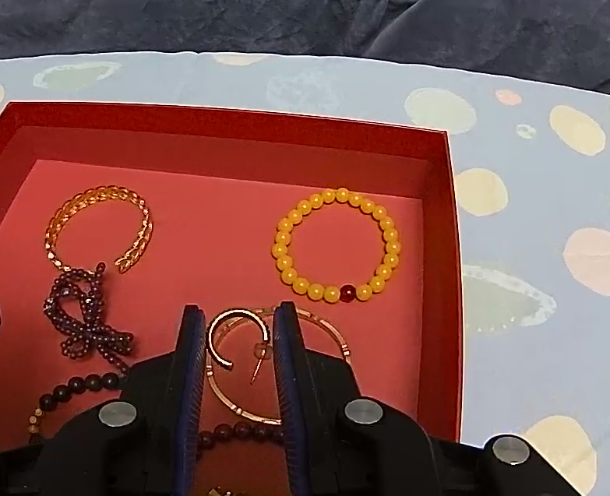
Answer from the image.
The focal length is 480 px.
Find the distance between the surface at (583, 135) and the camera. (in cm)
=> roughly 29.1 cm
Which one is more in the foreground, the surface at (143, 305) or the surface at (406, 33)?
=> the surface at (143, 305)
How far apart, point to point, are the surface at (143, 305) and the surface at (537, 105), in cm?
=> roughly 28.7 cm
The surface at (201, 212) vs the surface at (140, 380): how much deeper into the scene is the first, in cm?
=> roughly 15.9 cm
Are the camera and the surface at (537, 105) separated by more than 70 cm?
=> no
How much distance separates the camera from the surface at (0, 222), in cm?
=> roughly 24.0 cm
